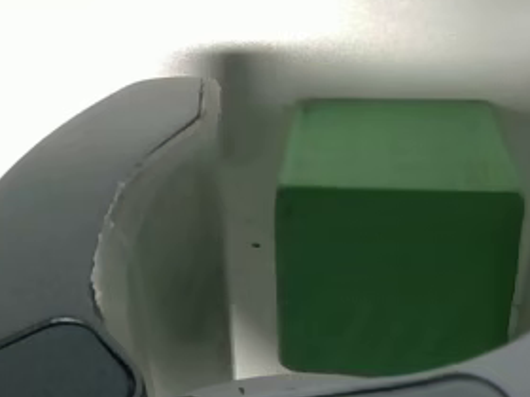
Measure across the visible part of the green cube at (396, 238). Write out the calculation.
Real size ≈ 3.9 cm
Opposite edges: (275, 238), (519, 238)
Size in pixels = 519 − 275 = 244 px
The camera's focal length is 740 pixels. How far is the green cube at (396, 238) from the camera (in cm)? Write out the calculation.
Depth = focal length × real size / size in pixels = 740 × 3.9 / 244 = 11.8 cm
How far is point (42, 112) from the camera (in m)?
0.171
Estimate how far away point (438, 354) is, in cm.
12.5
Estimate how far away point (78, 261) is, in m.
0.082
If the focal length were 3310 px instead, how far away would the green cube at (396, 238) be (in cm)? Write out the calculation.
Depth = focal length × real size / size in pixels = 3310 × 3.9 / 244 = 52.9 cm
